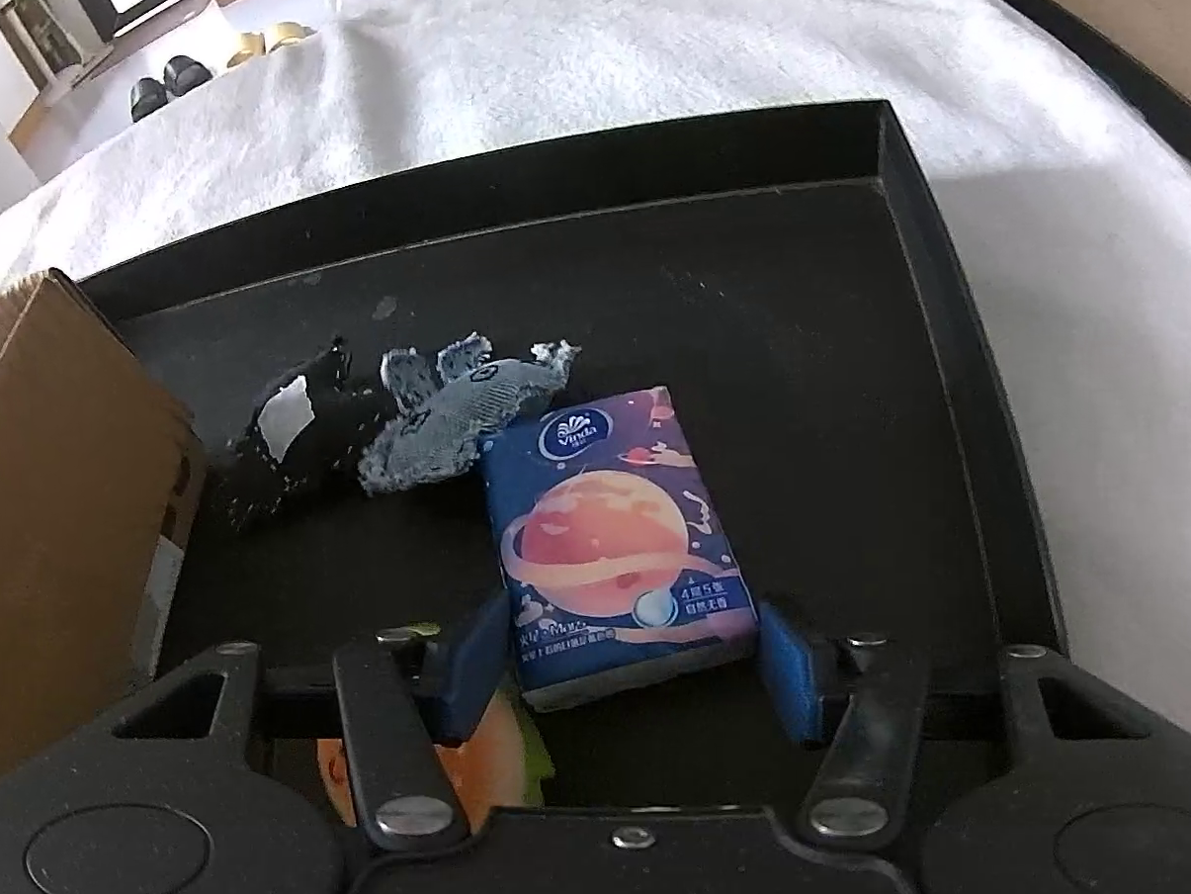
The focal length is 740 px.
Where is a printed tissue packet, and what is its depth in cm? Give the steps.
Pixel: (616, 561)
Endpoints: (505, 575), (715, 515)
Size in the image = sqrt((715 - 505)^2 + (575 - 515)^2) = 218 px
Real size: about 4.2 cm
Depth = focal length * real size / size in the image = 740 * 4.2 / 218 = 14.3 cm
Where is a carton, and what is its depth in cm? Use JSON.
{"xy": [45, 566], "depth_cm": 14.4}
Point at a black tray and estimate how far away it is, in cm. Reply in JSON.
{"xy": [770, 266], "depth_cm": 22.8}
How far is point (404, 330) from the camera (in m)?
0.245
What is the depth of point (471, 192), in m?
0.250
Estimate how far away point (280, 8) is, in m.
1.735
